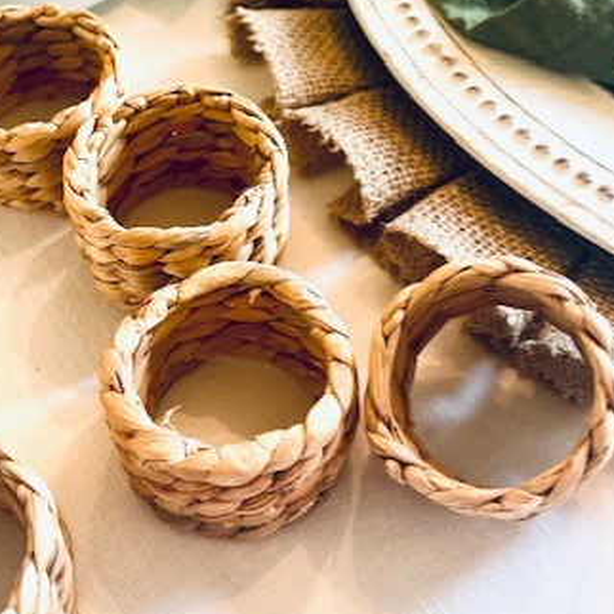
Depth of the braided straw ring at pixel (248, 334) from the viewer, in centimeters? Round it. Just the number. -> 40
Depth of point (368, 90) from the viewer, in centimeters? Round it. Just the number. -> 45
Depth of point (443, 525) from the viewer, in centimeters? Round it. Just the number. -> 38
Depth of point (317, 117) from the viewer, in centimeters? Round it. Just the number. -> 43
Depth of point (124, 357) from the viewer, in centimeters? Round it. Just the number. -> 36
